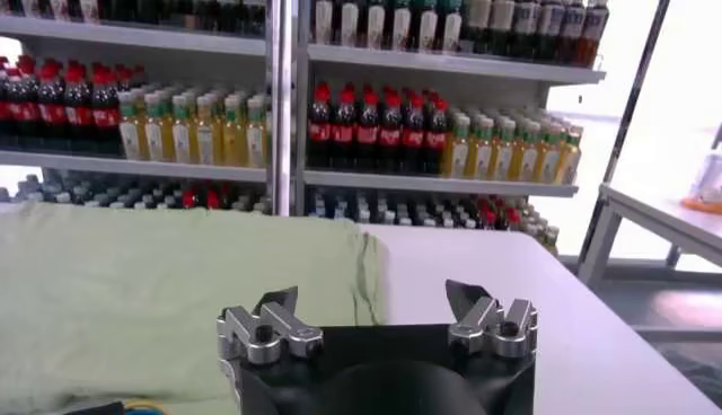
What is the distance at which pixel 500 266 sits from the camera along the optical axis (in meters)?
0.542

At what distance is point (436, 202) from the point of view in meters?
1.391

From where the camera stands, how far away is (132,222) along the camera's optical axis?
1.840 feet

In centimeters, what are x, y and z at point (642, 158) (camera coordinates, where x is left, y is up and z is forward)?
(-133.3, 25.8, 178.4)

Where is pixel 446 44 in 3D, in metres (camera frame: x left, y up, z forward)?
(-0.235, 0.485, 1.080)

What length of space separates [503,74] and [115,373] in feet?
3.693

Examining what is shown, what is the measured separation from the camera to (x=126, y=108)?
1064 millimetres

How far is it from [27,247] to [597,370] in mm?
678

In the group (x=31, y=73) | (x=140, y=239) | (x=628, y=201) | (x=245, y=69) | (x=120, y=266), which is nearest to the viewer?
(x=120, y=266)

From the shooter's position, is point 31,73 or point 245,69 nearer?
point 31,73

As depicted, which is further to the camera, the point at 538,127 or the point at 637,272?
the point at 637,272

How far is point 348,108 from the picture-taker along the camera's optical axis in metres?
1.107

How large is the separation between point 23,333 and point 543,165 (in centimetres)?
124.4

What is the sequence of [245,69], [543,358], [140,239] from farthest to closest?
1. [245,69]
2. [140,239]
3. [543,358]

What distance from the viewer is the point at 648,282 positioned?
2111 millimetres

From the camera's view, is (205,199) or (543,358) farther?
(205,199)

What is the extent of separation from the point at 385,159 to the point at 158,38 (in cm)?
70.8

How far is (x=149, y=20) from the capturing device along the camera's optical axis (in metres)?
1.019

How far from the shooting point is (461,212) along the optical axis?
130.5 cm

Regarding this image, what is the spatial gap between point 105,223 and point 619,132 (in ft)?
4.113

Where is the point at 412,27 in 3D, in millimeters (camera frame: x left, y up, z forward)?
(-136, 531, 1073)

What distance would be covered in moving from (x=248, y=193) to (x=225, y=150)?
0.824 feet

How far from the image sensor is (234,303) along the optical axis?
0.407m
